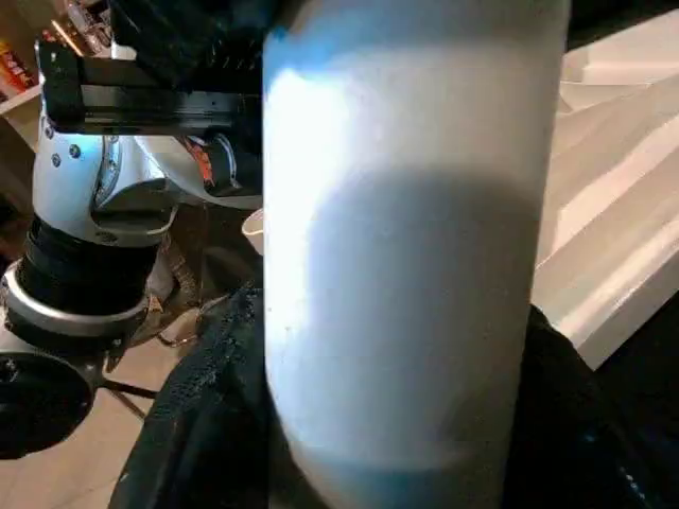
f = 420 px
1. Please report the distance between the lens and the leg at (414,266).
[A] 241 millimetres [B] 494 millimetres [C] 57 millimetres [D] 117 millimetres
C
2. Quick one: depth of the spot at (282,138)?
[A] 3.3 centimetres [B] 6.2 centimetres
B
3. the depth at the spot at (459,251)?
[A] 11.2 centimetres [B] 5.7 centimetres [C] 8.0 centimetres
B
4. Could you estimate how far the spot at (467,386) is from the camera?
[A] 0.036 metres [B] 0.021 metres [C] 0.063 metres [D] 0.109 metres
C
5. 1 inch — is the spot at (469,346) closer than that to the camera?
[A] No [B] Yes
A
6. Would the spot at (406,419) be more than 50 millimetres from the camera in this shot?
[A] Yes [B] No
A
